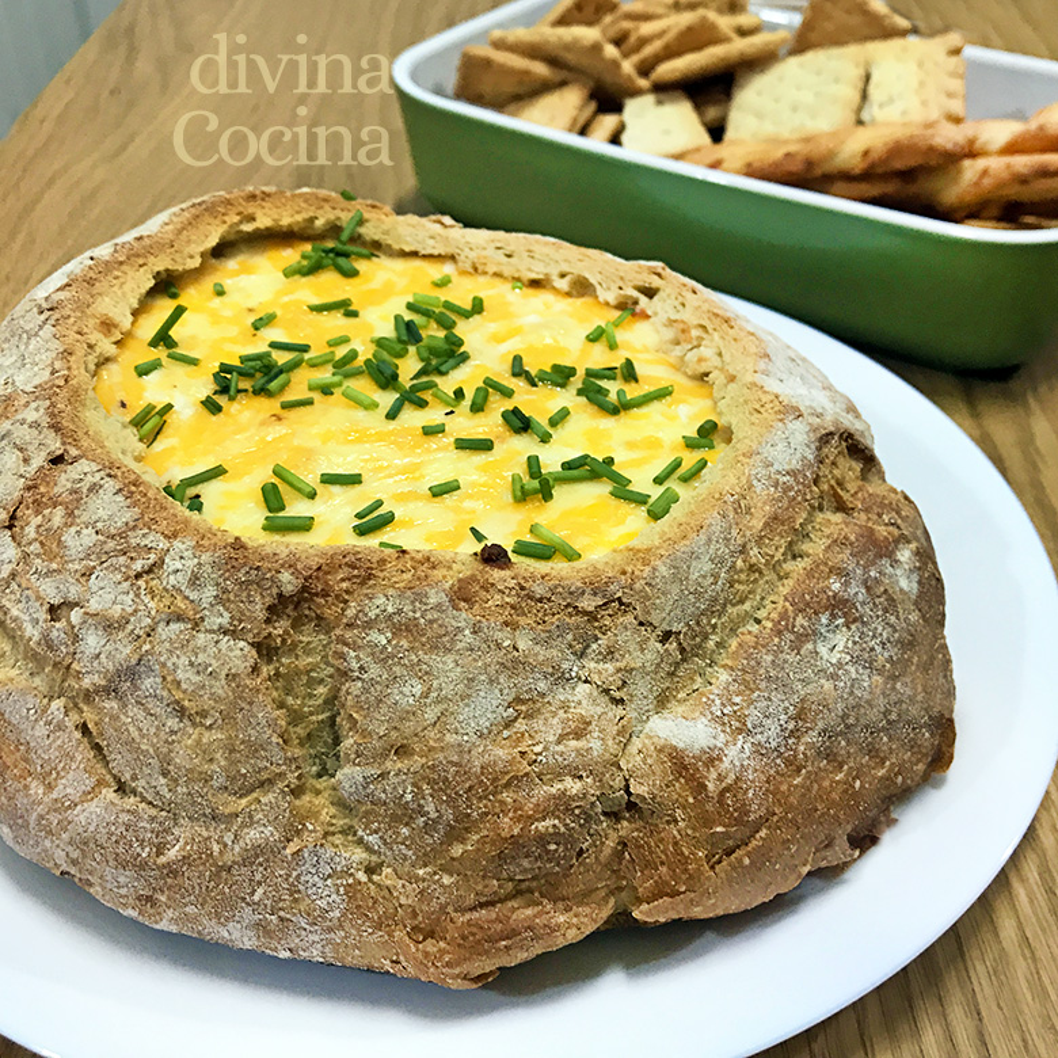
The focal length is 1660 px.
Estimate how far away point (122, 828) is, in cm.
37.0
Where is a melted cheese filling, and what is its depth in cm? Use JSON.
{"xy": [404, 440], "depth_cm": 41.2}
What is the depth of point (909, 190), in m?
0.524
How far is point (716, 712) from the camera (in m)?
0.377
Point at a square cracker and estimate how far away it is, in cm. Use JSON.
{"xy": [575, 56], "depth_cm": 57.8}
